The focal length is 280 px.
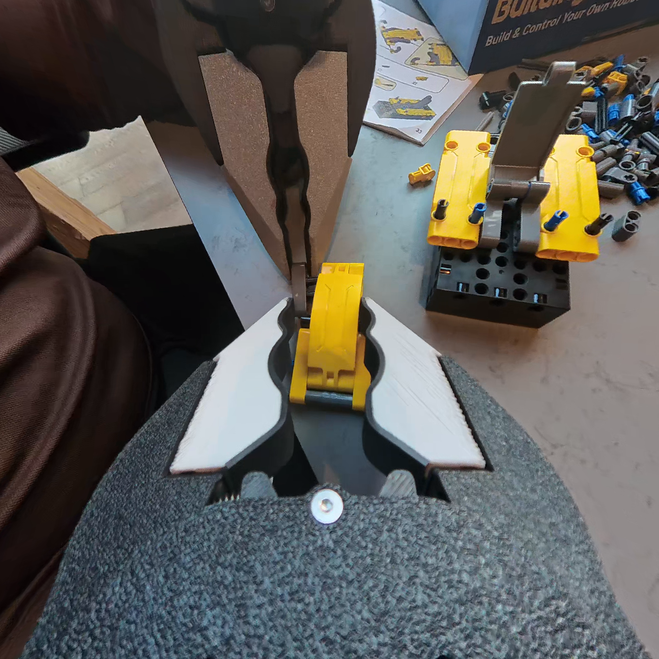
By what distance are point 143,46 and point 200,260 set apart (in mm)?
187

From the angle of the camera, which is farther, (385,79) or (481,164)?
(385,79)

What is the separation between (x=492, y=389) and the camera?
135 mm

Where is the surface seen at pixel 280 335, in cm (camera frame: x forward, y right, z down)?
(10.4, -1.9, 0.2)

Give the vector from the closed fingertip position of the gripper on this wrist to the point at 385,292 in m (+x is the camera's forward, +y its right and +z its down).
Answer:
(0.008, 0.033, -0.008)

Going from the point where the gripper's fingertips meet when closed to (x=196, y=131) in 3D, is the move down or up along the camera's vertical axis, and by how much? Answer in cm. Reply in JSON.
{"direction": "up", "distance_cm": 15.8}

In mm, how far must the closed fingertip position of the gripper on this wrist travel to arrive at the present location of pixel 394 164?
119

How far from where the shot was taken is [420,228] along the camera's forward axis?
0.17 m

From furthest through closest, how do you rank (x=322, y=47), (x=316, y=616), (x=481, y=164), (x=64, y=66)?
(x=64, y=66)
(x=481, y=164)
(x=322, y=47)
(x=316, y=616)

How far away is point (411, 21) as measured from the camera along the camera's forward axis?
0.24 metres

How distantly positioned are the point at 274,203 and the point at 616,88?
244 millimetres

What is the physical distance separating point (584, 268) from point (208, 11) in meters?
0.21

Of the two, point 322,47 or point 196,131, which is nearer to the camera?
point 322,47

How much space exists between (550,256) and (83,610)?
7.08 inches

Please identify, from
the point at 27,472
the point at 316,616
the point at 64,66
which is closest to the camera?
the point at 316,616

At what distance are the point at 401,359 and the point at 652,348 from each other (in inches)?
5.32

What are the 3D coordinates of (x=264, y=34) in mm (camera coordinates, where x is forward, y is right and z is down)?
(122, -29, -130)

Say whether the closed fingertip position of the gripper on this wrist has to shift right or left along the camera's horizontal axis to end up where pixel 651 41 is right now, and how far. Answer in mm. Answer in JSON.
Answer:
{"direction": "right", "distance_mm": 238}

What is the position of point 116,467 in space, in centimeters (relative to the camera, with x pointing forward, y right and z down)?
(6.2, -4.7, 3.1)

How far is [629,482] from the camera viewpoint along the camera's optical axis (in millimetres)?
115

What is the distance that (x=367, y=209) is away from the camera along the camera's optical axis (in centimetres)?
18.4

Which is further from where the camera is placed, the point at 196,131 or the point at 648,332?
the point at 196,131

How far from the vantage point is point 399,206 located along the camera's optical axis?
0.18m

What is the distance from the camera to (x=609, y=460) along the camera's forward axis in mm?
118

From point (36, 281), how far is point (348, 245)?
0.792ft

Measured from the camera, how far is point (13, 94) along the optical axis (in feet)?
0.75

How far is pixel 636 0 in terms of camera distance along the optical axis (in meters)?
0.19
